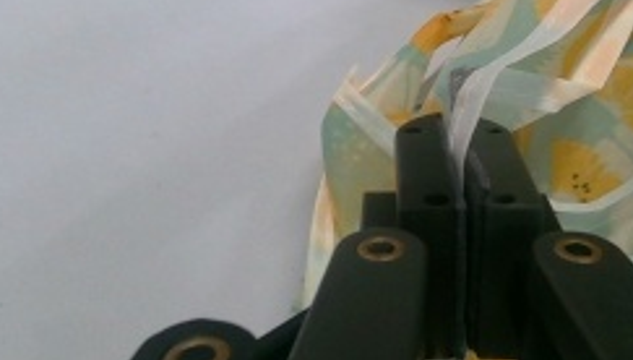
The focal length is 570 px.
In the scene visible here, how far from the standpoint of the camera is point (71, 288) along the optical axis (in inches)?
6.93

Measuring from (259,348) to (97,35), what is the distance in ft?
0.584

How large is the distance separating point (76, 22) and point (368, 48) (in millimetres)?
105

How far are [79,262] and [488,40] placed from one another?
133mm

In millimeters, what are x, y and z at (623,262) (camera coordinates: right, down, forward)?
(40, 11, 68)

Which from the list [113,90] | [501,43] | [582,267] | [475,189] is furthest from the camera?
[113,90]

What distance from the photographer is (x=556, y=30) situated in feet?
0.404

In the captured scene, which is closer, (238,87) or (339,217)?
(339,217)

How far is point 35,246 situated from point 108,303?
0.092 ft

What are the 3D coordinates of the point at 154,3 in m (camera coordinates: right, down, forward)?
(-0.059, -0.066, 0.222)

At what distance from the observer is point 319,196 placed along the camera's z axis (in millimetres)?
188

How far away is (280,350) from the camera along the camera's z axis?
0.229ft

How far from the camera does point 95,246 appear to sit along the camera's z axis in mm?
182

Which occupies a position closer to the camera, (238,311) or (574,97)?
(574,97)

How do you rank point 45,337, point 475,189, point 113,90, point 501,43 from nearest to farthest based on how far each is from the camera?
point 475,189 → point 501,43 → point 45,337 → point 113,90

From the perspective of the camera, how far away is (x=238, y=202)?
0.191m

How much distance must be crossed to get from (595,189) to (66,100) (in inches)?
6.63

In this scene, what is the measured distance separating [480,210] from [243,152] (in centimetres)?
12.6

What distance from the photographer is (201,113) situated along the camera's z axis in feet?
0.669

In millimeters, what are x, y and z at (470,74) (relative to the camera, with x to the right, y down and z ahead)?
(35, -24, 124)

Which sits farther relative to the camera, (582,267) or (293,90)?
(293,90)

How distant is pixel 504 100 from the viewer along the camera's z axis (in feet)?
0.404

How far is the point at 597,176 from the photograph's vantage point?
0.426ft
